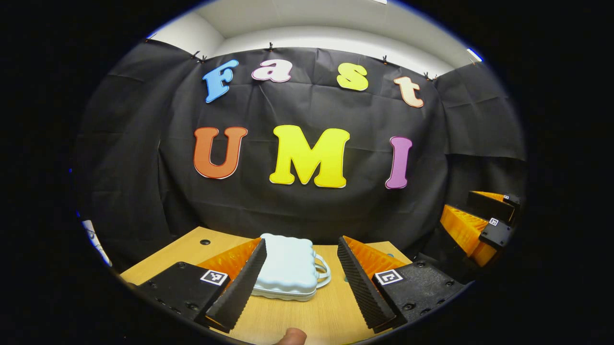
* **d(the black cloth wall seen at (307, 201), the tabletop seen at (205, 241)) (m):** 0.53
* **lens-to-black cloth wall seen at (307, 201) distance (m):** 0.65
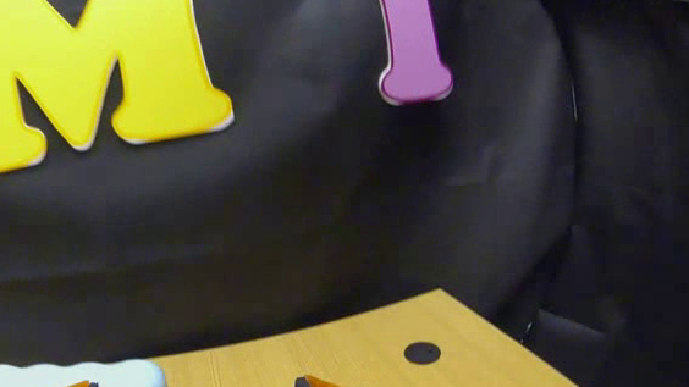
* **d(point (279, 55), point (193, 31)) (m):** 0.11
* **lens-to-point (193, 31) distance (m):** 0.41
